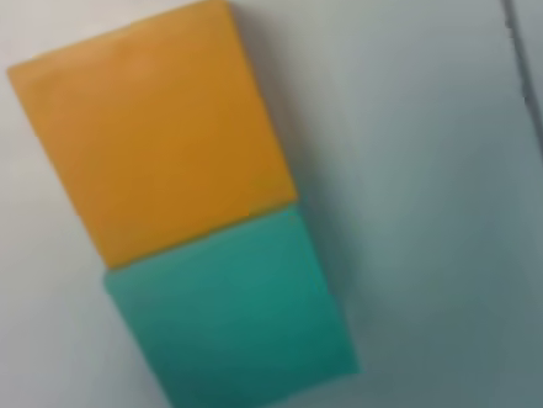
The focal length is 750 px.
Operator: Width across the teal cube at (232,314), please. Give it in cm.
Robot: roughly 4.2 centimeters
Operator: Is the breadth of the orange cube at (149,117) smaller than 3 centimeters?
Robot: No.
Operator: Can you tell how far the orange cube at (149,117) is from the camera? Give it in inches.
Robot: It's 5.7 inches away.
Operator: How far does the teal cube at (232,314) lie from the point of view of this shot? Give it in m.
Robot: Approximately 0.161 meters.
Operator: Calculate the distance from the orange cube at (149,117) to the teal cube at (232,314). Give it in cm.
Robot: Roughly 4.4 centimeters in a straight line.
